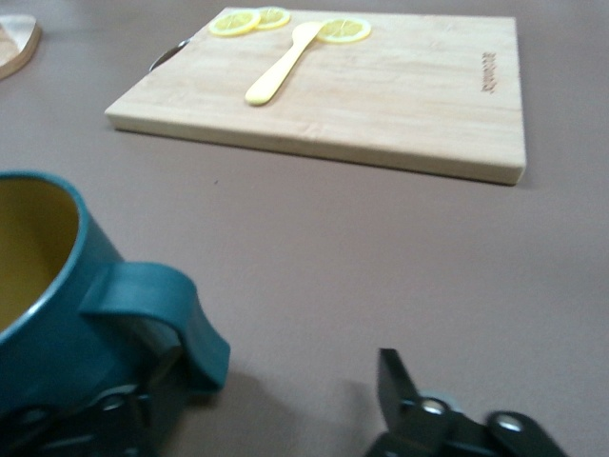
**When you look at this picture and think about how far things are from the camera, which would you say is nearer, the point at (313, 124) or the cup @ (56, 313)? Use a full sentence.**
Weighing the point at (313, 124) against the cup @ (56, 313) for camera distance, the nearer is the cup @ (56, 313).

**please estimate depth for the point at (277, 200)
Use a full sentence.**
In this image, the depth of the point at (277, 200) is roughly 0.249 m.

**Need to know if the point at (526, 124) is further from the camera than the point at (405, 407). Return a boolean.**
true

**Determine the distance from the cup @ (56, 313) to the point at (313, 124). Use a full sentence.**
The distance of the cup @ (56, 313) from the point at (313, 124) is about 0.224 m.

